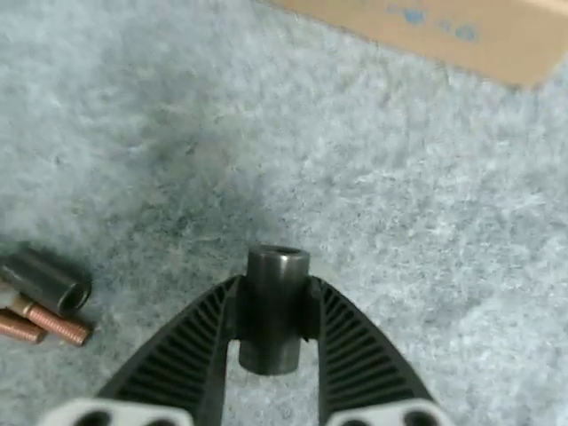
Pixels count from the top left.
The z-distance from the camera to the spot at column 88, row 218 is 19.0 cm.
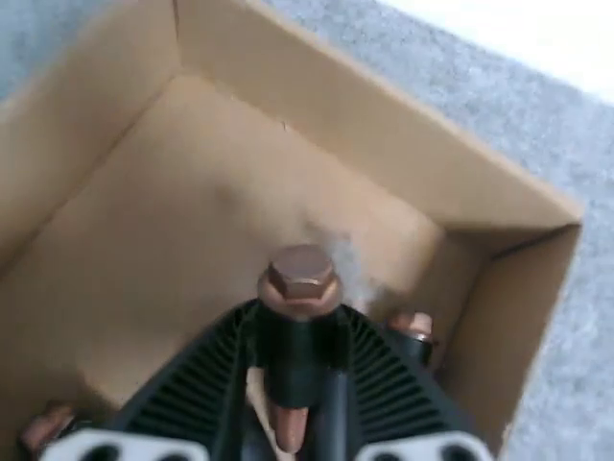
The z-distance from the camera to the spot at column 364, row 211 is 18.7 cm.
